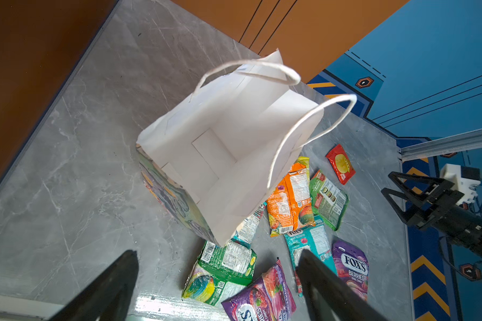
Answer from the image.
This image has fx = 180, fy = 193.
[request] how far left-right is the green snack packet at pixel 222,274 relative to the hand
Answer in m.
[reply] 0.005 to the right
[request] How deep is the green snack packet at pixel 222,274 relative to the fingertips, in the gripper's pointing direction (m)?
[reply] 0.161
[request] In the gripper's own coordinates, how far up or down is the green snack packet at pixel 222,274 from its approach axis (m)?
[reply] 0.273 down
